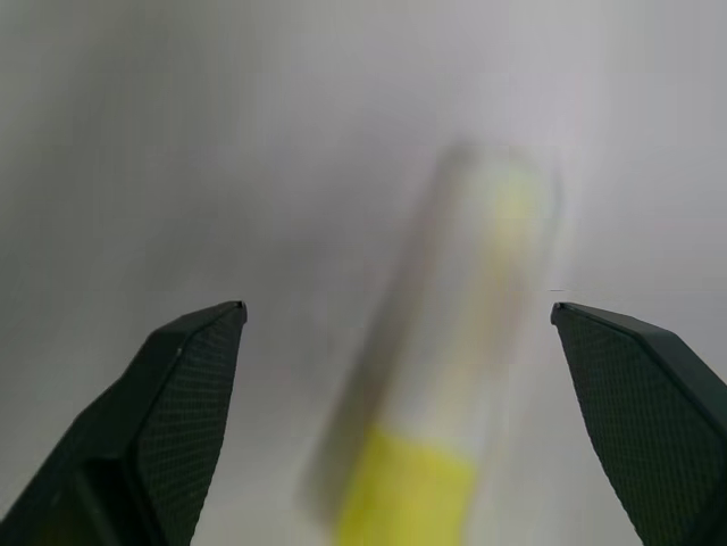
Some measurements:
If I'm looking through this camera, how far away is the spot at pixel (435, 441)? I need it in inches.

4.5

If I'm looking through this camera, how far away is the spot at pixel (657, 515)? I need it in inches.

2.6

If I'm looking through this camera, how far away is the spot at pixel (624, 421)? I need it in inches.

2.9

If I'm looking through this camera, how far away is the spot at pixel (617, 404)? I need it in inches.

3.0

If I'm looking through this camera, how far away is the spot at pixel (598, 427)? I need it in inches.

3.3

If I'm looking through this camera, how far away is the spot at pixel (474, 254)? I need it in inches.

5.0

